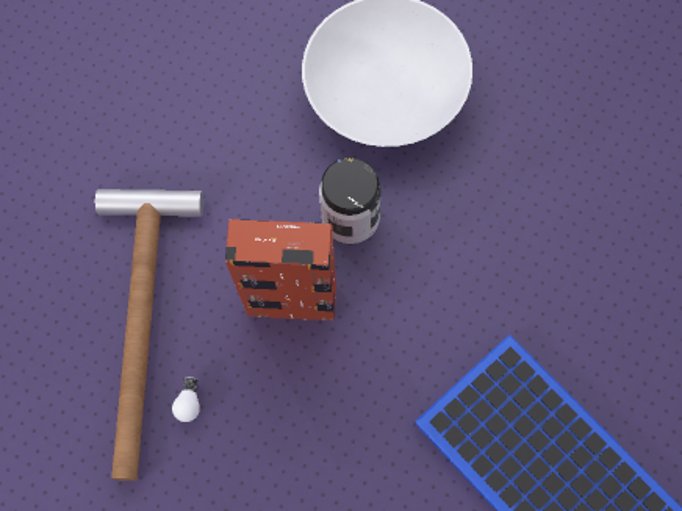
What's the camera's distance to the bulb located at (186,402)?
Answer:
36.9 in
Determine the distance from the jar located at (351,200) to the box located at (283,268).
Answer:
5.2 in
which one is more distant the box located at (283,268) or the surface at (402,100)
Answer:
The surface at (402,100)
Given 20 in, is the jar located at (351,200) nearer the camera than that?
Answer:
No
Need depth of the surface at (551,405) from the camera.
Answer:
37.0 in
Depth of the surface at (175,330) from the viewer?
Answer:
38.9 in
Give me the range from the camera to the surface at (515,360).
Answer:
37.6 in
